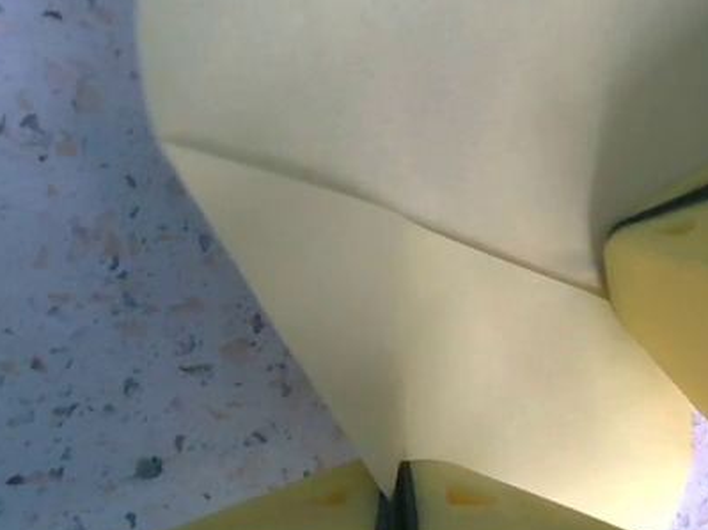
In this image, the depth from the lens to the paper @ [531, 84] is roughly 0.101 m.
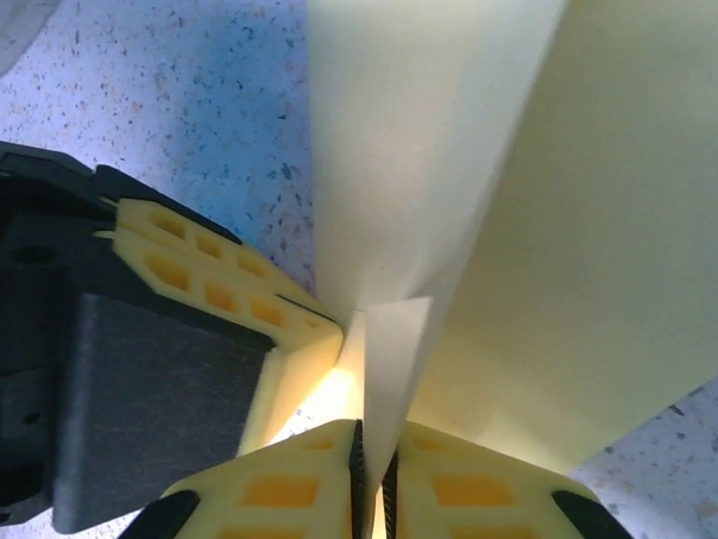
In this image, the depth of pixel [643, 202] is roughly 0.087 m.
